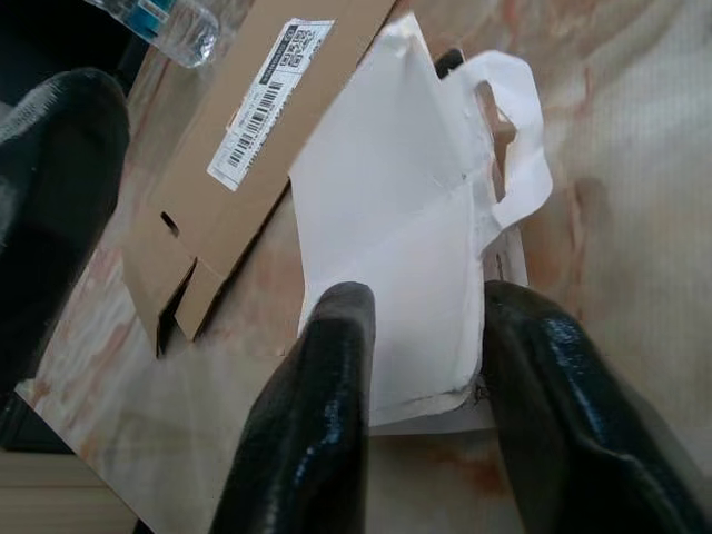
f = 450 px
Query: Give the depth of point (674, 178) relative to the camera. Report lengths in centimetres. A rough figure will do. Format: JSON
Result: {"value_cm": 10}
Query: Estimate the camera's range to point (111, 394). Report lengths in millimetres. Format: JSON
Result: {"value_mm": 290}
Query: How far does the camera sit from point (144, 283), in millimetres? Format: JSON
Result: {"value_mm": 276}
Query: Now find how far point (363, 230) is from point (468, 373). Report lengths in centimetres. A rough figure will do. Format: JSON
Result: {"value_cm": 7}
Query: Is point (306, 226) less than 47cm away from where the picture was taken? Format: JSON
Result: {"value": true}
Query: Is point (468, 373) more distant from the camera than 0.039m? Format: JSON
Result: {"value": true}
